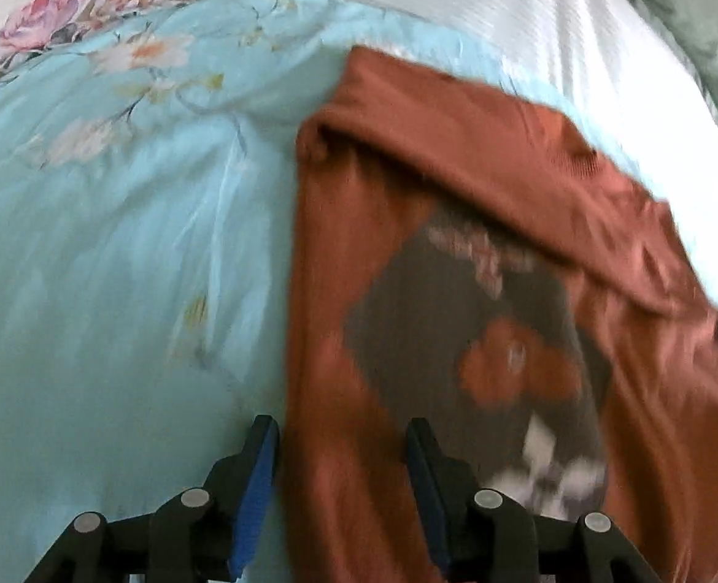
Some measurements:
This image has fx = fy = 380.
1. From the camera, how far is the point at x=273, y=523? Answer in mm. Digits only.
98
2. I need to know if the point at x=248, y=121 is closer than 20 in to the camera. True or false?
true
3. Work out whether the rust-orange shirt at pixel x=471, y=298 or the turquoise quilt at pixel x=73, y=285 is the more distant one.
rust-orange shirt
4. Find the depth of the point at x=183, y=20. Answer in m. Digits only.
0.291
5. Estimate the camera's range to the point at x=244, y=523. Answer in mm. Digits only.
71
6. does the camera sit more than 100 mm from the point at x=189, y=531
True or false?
false
